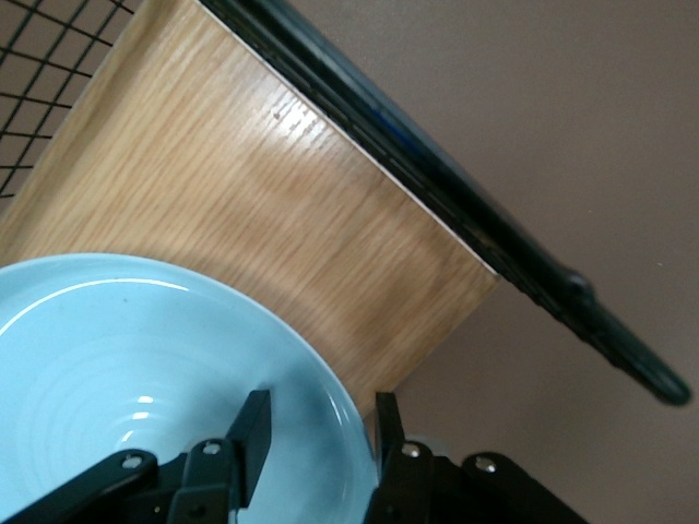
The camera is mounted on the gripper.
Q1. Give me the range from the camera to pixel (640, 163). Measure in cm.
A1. Around 29.4 cm.

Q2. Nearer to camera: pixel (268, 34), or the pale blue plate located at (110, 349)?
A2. Pixel (268, 34).

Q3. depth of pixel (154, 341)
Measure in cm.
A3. Around 15.3 cm.

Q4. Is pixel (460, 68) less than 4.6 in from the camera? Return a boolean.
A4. False

